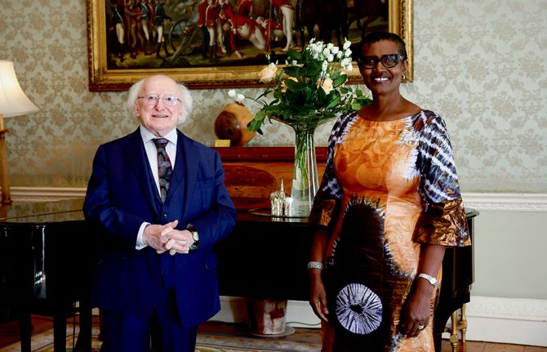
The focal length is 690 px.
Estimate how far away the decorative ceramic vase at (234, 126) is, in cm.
449.6
